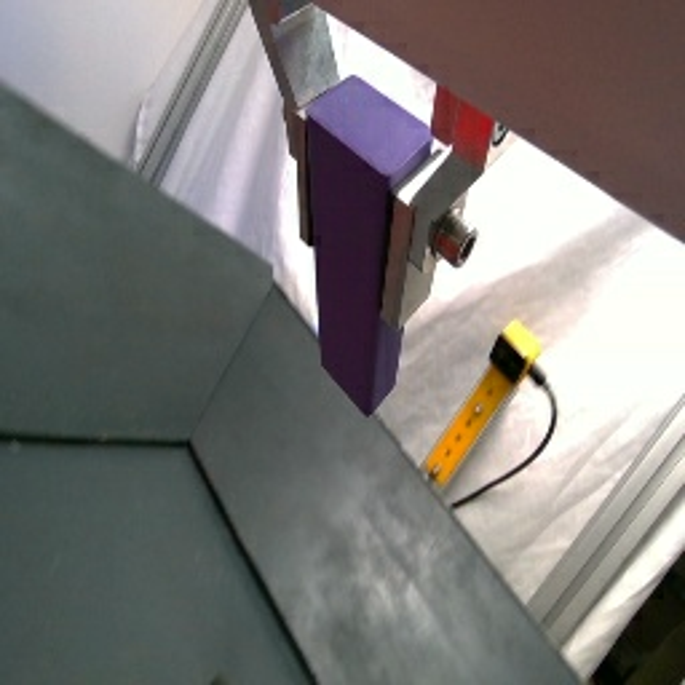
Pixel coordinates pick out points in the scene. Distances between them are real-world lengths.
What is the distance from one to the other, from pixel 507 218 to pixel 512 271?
5.9 cm

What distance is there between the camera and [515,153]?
0.59 m

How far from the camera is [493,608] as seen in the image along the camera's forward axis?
43.0cm

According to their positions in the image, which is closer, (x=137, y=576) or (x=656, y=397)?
(x=137, y=576)

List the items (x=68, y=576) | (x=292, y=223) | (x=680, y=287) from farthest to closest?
1. (x=292, y=223)
2. (x=680, y=287)
3. (x=68, y=576)

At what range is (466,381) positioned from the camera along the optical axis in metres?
0.58

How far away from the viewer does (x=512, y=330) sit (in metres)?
0.50

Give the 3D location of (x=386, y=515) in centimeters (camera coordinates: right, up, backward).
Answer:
(5.8, -14.2, -46.7)

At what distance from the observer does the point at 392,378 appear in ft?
0.58

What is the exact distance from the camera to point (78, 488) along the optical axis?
1.138 ft

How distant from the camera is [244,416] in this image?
509mm

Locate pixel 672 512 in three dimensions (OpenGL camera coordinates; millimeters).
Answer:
(355, -132, -436)

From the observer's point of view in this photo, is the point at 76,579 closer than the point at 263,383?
Yes

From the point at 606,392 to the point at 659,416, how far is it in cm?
5.6

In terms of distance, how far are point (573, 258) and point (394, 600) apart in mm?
392

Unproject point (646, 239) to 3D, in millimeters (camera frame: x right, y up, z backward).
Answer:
(383, 98, -509)

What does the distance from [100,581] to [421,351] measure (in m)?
0.43

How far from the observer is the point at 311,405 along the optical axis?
0.53 meters

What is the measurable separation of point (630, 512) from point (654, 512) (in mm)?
21

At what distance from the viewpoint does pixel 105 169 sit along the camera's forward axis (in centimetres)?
39.9

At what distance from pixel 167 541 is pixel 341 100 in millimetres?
353

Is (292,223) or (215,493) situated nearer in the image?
(215,493)

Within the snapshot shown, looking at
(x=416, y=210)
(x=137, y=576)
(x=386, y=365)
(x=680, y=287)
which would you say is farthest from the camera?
(x=680, y=287)
